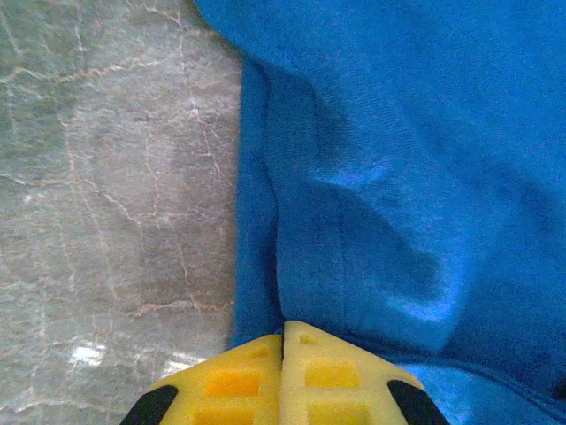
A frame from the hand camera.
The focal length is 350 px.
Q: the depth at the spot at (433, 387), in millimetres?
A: Somewhere near 114 mm.
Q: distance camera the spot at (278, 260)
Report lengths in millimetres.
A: It's 109 mm away.
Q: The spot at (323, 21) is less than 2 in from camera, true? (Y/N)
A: N
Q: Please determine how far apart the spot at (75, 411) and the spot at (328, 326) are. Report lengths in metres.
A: About 0.086 m, straight-line.
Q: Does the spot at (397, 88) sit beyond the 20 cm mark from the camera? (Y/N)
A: N
